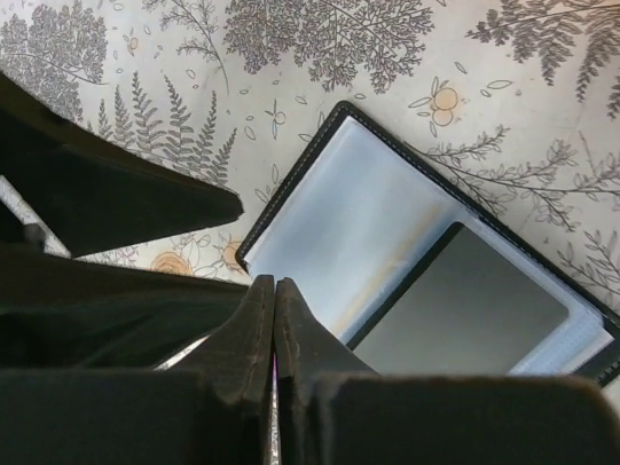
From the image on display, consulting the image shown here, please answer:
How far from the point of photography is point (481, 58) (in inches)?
8.33

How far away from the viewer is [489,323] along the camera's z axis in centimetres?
20.2

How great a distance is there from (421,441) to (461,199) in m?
0.193

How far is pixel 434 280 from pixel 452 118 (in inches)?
2.77

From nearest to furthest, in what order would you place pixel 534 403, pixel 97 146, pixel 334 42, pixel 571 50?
pixel 534 403 → pixel 97 146 → pixel 571 50 → pixel 334 42

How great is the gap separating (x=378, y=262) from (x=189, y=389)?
0.682 ft

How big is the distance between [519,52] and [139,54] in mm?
232

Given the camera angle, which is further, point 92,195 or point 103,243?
point 103,243

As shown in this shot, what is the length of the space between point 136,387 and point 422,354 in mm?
198

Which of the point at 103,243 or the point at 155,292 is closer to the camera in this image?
the point at 155,292

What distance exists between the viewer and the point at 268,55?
0.873ft

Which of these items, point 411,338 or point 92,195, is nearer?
point 92,195

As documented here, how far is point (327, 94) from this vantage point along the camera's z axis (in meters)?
0.249

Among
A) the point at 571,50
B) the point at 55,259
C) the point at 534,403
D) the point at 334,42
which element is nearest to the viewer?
the point at 534,403

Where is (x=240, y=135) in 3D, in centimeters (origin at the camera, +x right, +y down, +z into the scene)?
(-4.0, -5.5, 27.7)

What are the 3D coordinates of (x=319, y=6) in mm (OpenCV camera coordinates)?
(4, -115, 250)

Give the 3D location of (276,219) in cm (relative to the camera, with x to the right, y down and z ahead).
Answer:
(-1.8, -0.7, 26.7)

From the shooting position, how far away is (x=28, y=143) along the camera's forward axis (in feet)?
0.521

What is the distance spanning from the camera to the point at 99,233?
0.649 feet

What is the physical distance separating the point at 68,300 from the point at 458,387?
12.5cm

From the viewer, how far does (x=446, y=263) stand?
0.208 meters

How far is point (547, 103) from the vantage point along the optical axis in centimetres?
20.0

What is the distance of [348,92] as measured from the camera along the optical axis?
9.57 inches
